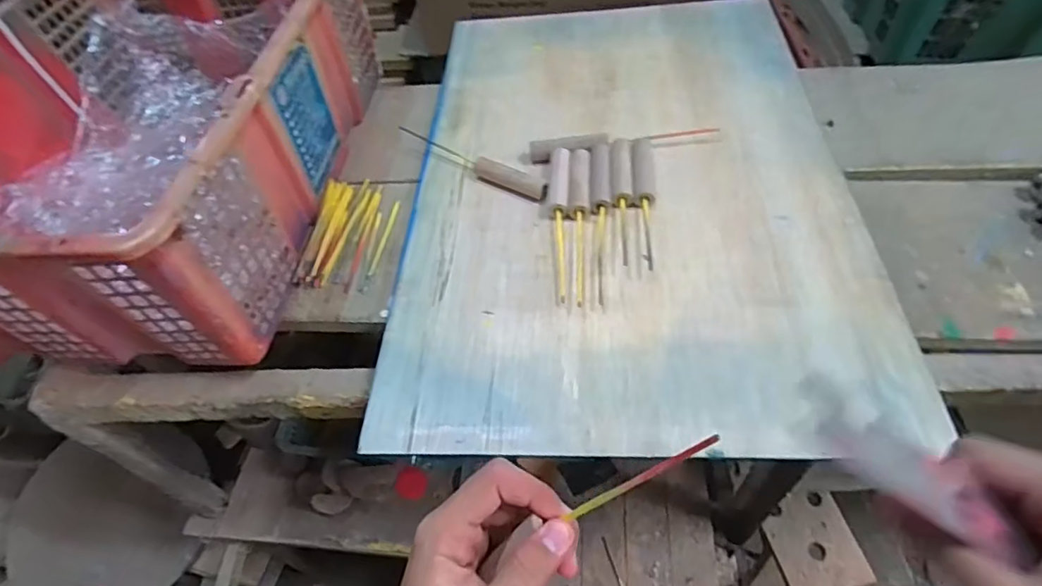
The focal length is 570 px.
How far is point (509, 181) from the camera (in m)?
0.541
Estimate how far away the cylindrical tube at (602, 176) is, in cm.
52.9
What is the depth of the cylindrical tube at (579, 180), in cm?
52.8
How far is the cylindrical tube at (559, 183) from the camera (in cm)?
53.1
